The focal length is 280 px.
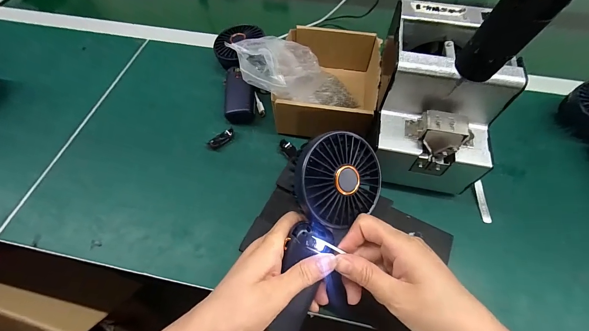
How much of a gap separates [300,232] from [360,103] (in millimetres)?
286

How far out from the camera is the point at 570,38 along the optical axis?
0.941m

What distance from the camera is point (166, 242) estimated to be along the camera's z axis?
13.28 inches

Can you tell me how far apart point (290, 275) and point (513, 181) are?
341mm

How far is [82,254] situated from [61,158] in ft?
0.534

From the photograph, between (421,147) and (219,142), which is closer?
(421,147)

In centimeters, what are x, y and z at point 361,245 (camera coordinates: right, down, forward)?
(6.0, 7.2, 24.8)

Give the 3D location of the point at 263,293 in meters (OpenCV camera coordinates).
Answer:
(-0.023, 0.095, 0.205)

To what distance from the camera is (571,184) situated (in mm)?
369

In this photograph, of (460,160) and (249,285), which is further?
(460,160)

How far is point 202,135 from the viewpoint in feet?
1.370

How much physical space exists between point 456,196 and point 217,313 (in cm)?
32.6

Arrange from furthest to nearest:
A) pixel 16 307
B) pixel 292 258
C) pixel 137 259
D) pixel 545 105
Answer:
1. pixel 16 307
2. pixel 545 105
3. pixel 137 259
4. pixel 292 258

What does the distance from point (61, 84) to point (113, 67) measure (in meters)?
0.089

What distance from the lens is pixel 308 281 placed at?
22.0 centimetres

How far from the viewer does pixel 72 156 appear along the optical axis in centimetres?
40.3

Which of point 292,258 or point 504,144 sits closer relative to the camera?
point 292,258

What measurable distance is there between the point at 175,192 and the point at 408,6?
369 mm

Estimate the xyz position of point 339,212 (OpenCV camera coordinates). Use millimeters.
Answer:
(40, 41, 245)

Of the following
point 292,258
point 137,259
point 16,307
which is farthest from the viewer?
point 16,307

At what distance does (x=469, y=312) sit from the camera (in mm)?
196

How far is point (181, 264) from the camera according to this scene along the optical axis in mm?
321

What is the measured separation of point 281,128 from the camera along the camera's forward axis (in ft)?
1.290
